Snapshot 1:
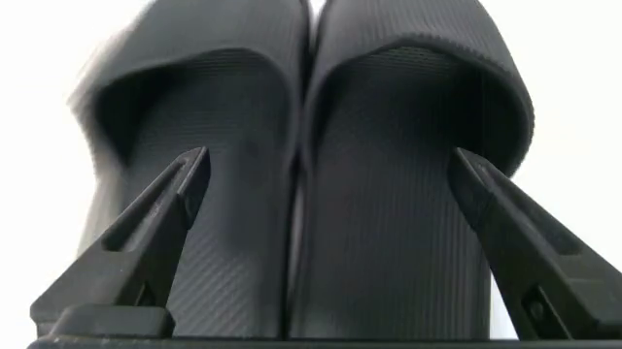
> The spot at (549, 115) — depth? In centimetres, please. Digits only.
21.2
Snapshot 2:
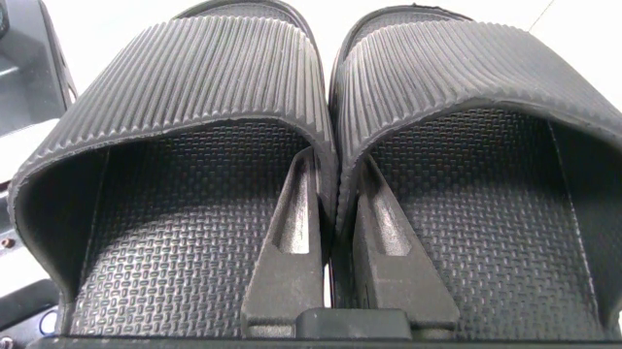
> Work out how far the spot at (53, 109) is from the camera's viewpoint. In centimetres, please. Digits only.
31.8
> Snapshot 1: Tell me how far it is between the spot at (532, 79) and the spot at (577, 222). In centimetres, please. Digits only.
10.4
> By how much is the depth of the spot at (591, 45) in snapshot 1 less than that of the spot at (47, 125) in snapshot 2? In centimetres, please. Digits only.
9.8
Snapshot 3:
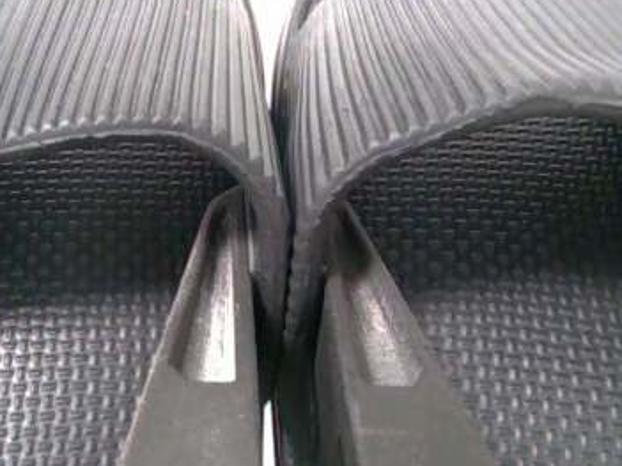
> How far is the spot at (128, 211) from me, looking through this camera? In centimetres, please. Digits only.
12.3
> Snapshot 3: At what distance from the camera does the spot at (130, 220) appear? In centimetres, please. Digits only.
12.3
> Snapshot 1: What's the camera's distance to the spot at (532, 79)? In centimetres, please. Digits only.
22.0
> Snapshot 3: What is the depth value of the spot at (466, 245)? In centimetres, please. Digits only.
13.1
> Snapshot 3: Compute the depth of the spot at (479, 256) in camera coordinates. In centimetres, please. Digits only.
13.1
